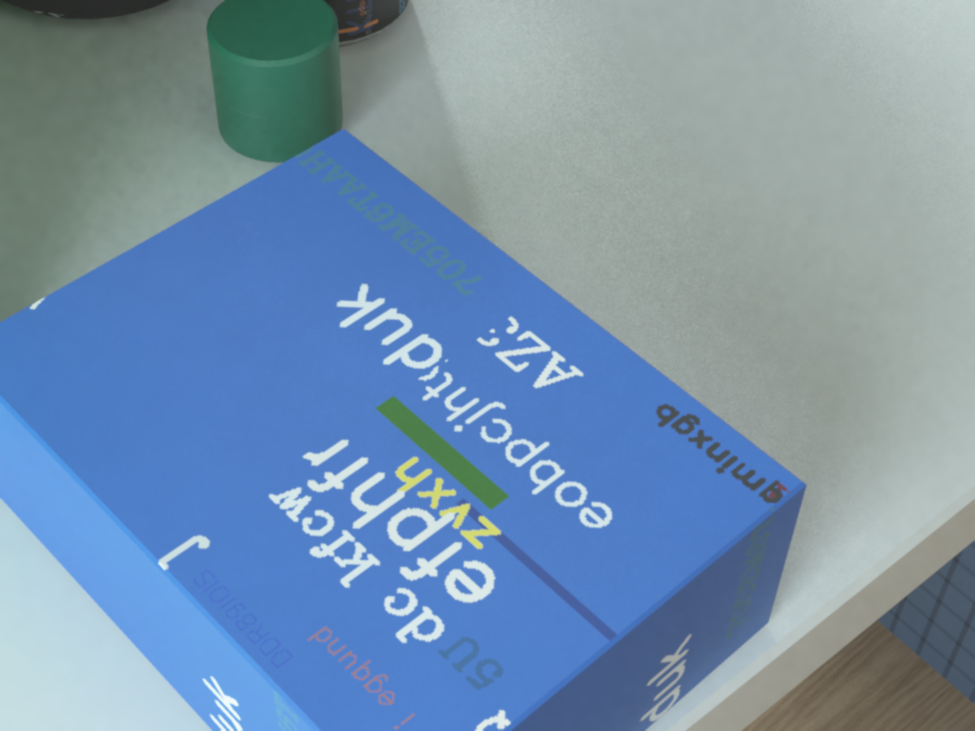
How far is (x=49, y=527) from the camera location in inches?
14.53

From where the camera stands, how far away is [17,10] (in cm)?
51.5

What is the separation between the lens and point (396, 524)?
32.5cm

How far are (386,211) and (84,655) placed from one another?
0.12 meters

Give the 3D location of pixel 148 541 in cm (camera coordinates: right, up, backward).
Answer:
(-6.5, -3.4, -32.1)

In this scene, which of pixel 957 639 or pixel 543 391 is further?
pixel 957 639

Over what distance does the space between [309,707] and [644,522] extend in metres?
0.07

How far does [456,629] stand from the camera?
0.31 m

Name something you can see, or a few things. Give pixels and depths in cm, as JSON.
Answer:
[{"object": "cylinder", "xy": [275, 75], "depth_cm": 44.7}]

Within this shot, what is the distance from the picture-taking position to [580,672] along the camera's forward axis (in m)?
0.30

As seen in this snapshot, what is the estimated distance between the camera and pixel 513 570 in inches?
12.55

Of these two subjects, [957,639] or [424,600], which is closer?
[424,600]

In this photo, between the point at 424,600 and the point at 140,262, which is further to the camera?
the point at 140,262

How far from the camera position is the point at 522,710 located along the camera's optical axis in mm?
299

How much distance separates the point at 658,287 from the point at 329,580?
16.0cm

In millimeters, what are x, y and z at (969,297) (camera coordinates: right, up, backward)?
(128, 18, -443)

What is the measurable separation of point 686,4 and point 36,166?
20.7 cm

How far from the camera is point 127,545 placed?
32.6 cm
